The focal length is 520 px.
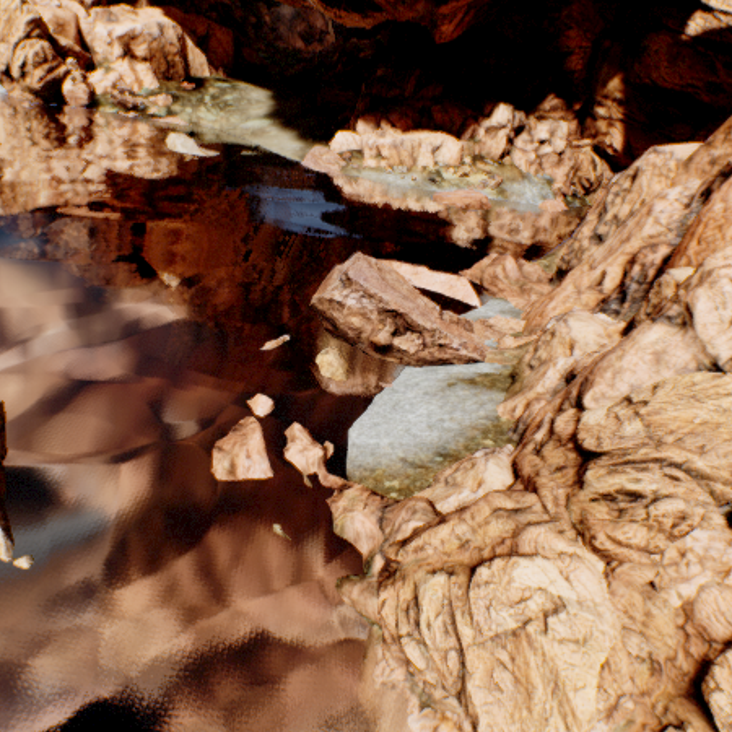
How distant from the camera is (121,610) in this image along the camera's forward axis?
7300 mm

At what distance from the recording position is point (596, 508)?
7.15 meters

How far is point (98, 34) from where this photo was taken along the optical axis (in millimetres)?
47928

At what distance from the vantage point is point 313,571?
8.52m

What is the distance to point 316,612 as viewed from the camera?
7.92 metres

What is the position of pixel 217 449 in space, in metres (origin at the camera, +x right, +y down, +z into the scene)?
(-3.02, 1.67, 10.41)

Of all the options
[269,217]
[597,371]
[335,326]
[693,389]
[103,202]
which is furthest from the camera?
[269,217]

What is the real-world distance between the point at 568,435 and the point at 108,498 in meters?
7.85

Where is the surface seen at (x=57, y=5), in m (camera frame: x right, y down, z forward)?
(-29.31, -34.22, 46.64)

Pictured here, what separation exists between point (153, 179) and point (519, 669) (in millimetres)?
29000

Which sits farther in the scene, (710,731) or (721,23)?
(721,23)

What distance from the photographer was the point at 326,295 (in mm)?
14386

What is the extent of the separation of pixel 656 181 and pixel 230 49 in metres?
57.7

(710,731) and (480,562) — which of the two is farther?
(480,562)

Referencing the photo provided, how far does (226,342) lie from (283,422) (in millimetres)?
3766

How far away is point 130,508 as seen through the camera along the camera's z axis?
884cm

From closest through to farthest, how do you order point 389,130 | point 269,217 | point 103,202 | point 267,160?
point 103,202
point 269,217
point 267,160
point 389,130

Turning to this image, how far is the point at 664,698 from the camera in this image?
582 cm

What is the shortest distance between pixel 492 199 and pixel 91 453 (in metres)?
37.8

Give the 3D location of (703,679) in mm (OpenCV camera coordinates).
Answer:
(3509, 3262, 5769)

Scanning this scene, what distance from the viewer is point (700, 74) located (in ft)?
135

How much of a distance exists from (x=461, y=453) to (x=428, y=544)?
413 centimetres

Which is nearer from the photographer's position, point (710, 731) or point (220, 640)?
point (710, 731)
